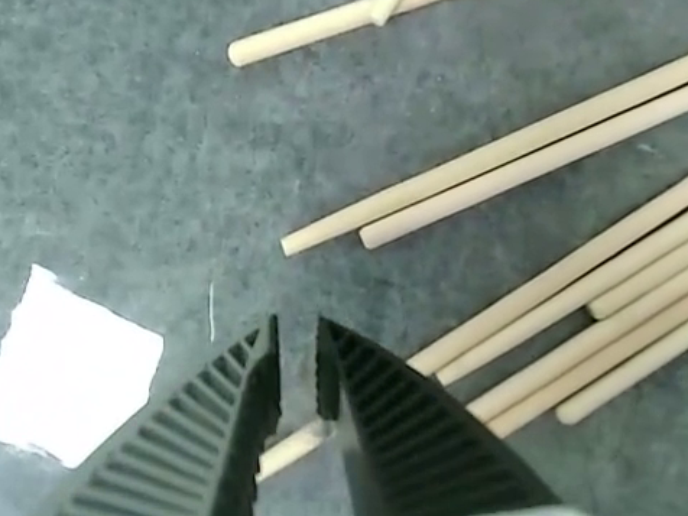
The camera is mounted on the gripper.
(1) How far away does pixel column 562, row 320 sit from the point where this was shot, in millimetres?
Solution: Approximately 171 mm.
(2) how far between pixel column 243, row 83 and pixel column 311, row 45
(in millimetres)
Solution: Approximately 18 mm.
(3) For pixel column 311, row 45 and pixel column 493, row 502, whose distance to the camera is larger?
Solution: Pixel column 311, row 45.
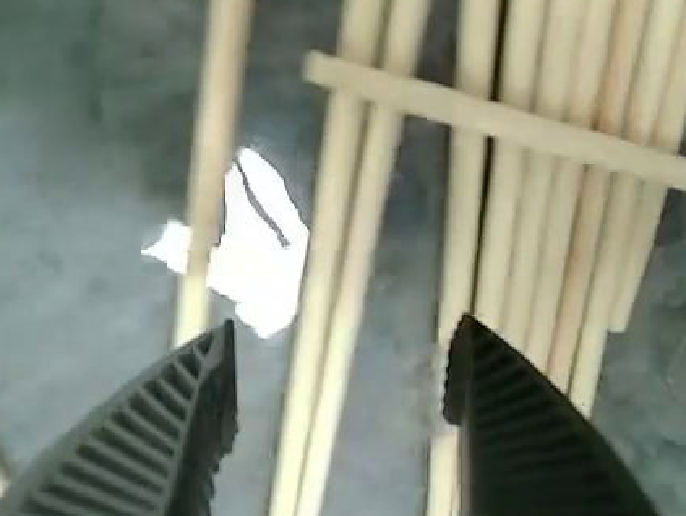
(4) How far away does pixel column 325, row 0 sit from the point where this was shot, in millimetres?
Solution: Approximately 109 mm.
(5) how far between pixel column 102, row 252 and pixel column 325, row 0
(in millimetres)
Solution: Approximately 59 mm.
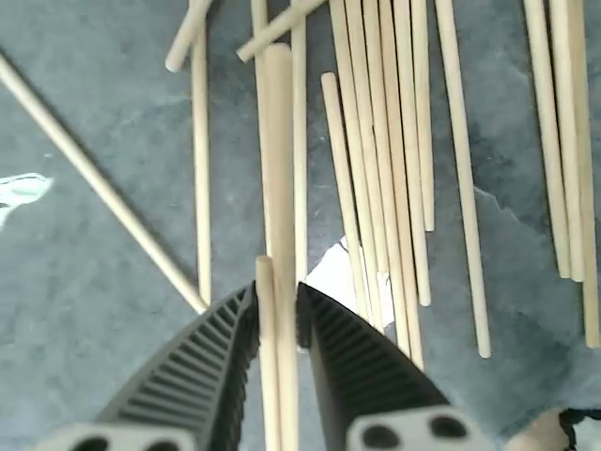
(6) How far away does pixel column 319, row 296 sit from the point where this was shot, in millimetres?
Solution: Approximately 123 mm.
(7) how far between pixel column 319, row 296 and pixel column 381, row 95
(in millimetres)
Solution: Approximately 83 mm.
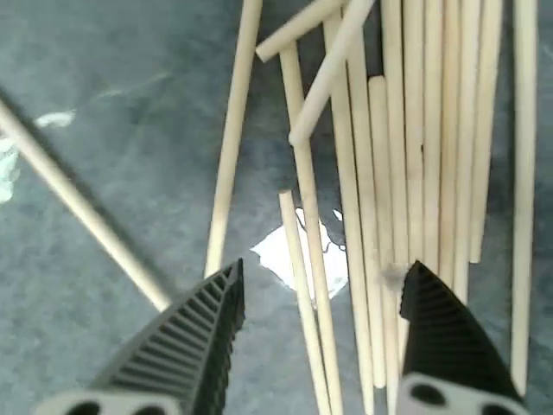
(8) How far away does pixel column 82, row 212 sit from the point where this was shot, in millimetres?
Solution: Approximately 132 mm.
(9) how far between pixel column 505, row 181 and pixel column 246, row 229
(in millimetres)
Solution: Approximately 91 mm.
